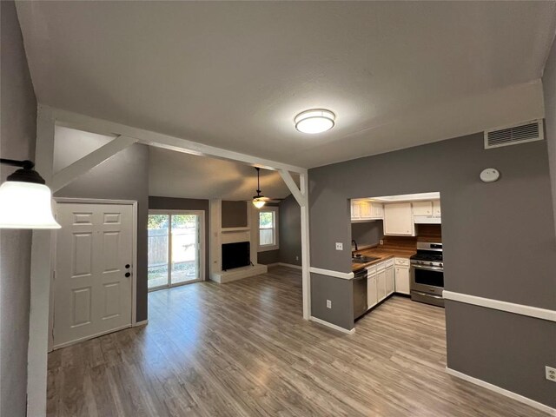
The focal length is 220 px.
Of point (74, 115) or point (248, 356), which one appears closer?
point (74, 115)

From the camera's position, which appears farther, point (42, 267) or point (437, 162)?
point (437, 162)

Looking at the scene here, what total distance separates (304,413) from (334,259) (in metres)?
1.93

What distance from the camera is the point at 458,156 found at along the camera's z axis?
93.0 inches

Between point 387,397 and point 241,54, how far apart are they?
3.00m

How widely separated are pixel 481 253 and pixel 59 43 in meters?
3.51

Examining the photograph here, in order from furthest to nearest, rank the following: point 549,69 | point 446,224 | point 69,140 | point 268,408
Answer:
point 69,140, point 446,224, point 268,408, point 549,69

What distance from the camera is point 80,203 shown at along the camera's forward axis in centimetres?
315

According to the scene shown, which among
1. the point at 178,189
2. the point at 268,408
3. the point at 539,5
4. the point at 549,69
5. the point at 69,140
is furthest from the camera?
the point at 178,189

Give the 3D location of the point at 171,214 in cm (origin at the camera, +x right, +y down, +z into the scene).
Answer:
(-275, 15, 575)

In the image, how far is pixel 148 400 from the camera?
6.87 ft

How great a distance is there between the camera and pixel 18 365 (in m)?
1.20

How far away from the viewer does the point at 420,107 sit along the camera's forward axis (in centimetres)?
172

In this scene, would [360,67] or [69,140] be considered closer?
[360,67]

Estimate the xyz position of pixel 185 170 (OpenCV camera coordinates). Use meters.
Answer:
(-1.93, -0.79, 4.65)

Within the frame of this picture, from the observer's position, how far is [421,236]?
495 centimetres

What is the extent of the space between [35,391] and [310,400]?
2094mm

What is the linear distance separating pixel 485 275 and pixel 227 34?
2.96 metres

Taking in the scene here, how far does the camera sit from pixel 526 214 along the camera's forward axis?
200cm

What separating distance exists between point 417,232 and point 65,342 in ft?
20.9

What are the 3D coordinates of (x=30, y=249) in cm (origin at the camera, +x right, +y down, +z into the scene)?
(-166, 28, 150)

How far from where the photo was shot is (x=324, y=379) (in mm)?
2348

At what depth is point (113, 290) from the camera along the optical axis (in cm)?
339
